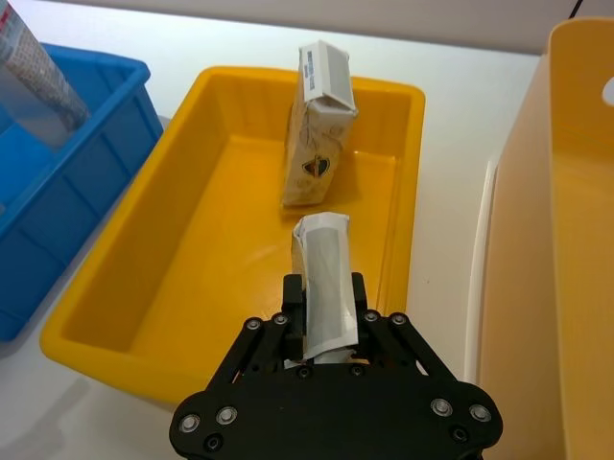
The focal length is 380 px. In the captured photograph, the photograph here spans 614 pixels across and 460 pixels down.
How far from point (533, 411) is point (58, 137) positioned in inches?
14.69

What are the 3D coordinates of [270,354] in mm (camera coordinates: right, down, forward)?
(-14, 46, 139)

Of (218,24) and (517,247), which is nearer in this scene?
(517,247)

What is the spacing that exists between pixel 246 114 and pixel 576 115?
26.9 centimetres

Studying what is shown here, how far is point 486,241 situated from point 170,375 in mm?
246

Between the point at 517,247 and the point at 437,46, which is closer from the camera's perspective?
the point at 517,247

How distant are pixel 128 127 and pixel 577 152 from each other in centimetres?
38.5

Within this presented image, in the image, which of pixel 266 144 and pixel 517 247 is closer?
pixel 517 247

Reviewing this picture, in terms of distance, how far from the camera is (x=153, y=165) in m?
0.26

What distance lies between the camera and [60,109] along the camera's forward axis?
0.981 feet

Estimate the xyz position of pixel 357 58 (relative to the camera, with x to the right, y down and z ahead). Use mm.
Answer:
(55, -193, 424)

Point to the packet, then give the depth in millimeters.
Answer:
(318, 163), 271 millimeters

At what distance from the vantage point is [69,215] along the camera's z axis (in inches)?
11.15

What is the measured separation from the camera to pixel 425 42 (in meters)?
0.46

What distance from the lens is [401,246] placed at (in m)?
0.22

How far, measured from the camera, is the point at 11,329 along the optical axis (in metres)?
0.26

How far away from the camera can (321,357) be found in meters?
0.15

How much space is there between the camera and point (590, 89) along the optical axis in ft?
0.91
